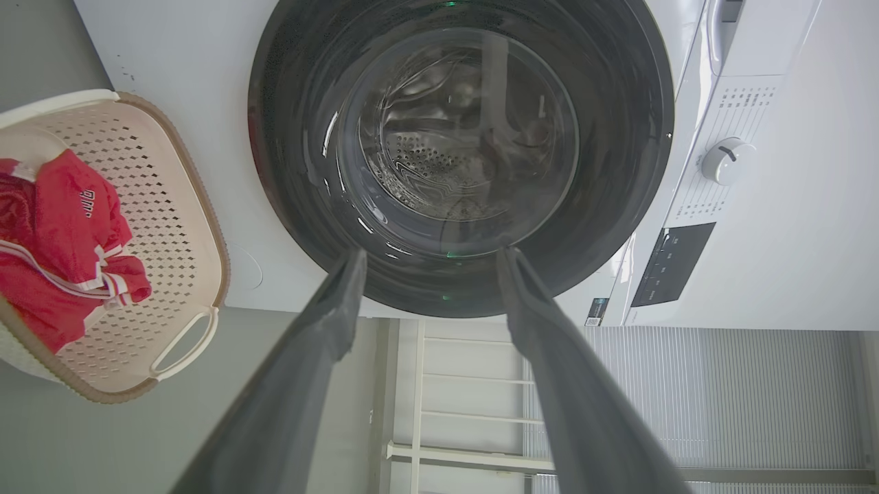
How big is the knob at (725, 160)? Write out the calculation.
Physical size: about 5.9 cm
Opposite edges: (714, 180), (739, 139)
Apparent size = sqrt((739 - 714)^2 + (180 - 139)^2) = 48 px
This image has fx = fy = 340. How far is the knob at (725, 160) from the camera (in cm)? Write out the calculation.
Distance = focal length * physical size / apparent size = 340 * 5.9 / 48 = 41.8 cm
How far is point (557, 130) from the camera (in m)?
0.423
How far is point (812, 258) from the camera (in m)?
0.524
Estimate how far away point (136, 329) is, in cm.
43.3
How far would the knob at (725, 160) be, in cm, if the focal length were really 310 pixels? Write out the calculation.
Distance = focal length * physical size / apparent size = 310 * 5.9 / 48 = 38.1 cm
